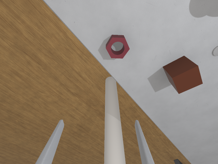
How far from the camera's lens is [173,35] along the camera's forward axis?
0.627ft

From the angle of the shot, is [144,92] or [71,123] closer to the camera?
[144,92]

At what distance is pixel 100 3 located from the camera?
166 millimetres

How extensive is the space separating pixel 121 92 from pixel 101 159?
1290 mm

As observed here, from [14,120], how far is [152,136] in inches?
62.05

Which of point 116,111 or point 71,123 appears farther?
point 71,123

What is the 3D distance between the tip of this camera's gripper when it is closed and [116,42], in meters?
0.13

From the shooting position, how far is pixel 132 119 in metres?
1.30

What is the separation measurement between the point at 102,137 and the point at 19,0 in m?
1.45

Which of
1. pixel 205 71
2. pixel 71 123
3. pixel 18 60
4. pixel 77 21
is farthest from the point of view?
pixel 71 123

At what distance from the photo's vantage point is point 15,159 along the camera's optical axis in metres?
1.75

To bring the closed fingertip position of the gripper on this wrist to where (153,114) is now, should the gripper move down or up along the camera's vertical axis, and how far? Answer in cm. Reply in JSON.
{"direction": "down", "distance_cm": 3.6}

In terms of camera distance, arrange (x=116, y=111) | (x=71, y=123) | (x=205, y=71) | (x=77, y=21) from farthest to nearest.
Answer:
(x=71, y=123) → (x=116, y=111) → (x=205, y=71) → (x=77, y=21)

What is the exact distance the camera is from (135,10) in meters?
0.17

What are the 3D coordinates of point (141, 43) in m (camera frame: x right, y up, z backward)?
(0.053, 0.063, -0.197)

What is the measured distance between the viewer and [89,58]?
0.90 meters

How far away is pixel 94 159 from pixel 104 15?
6.784ft

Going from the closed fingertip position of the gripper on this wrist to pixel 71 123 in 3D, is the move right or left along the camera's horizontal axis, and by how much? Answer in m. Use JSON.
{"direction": "left", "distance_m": 0.399}

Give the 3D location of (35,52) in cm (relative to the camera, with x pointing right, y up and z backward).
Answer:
(-53.1, 21.2, -86.7)

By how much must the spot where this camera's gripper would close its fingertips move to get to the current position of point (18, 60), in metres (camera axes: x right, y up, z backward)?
(-0.665, 0.203, -0.769)

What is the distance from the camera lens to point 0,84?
3.338ft

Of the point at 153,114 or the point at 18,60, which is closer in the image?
the point at 153,114

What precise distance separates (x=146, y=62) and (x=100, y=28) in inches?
3.80

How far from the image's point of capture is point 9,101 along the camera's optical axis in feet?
3.71

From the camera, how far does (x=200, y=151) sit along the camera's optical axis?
402 millimetres

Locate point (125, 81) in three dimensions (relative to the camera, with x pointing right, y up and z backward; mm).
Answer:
(33, 2, -238)

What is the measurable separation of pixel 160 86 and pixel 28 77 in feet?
3.50
